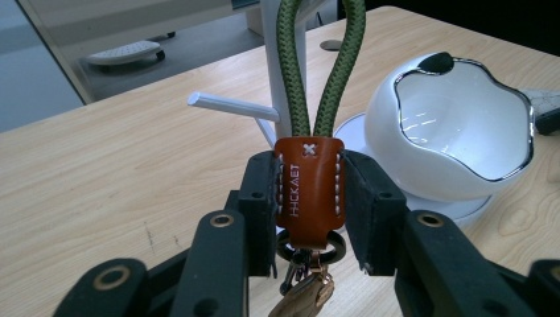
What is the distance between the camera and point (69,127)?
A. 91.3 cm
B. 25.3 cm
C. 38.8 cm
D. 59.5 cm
C. 38.8 cm

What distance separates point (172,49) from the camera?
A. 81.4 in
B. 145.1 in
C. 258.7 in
A. 81.4 in

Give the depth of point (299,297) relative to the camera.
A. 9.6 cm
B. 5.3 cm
A. 9.6 cm

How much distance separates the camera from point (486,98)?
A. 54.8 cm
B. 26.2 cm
B. 26.2 cm

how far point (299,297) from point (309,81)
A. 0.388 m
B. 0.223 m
A. 0.388 m

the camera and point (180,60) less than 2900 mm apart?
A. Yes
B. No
A. Yes

